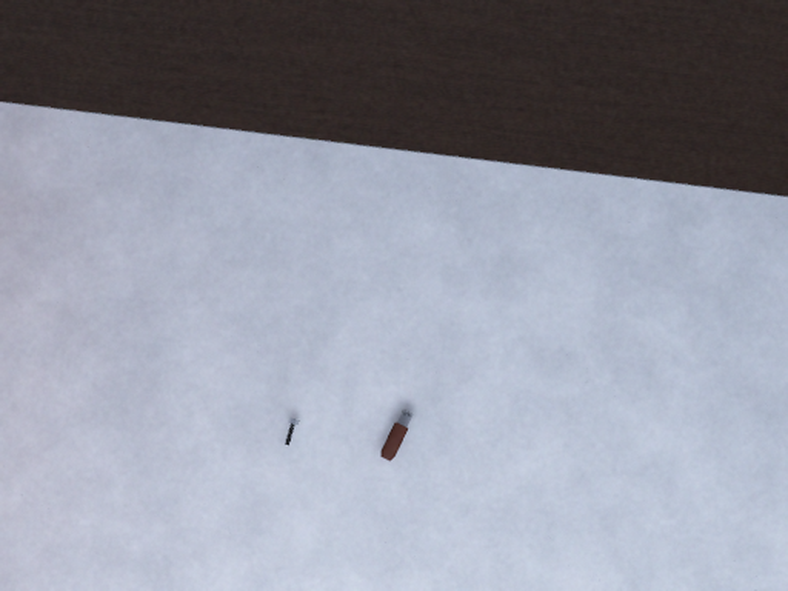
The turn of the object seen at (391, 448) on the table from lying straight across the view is 64°.
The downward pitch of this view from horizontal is 80°.
